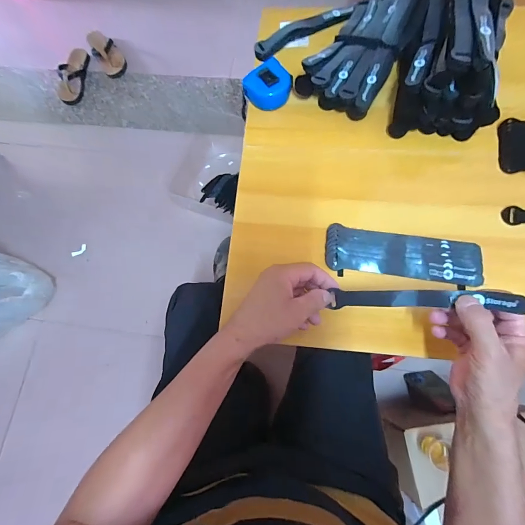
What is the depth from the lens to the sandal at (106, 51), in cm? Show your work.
Opposite edges: (91, 31), (122, 75)
Actual span across the view ≈ 20.3 cm
Span in the image = √((122 - 91)² + (75 - 31)²) = 54 px
Focal length ≈ 320 px
Depth = focal length · actual span / span in the image = 320 · 20.3 / 54 = 120.3 cm
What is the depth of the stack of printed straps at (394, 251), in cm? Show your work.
Opposite edges: (325, 248), (482, 262)
Actual span across the view ≈ 21.5 cm
Span in the image = √((482 - 325)² + (262 - 248)²) = 158 px
Depth = focal length · actual span / span in the image = 320 · 21.5 / 158 = 43.5 cm
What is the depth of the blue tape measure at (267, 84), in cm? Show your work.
Opposite edges: (250, 102), (286, 70)
Actual span across the view ≈ 7.8 cm
Span in the image = √((286 - 250)² + (102 - 70)²) = 48 px
Depth = focal length · actual span / span in the image = 320 · 7.8 / 48 = 52.0 cm
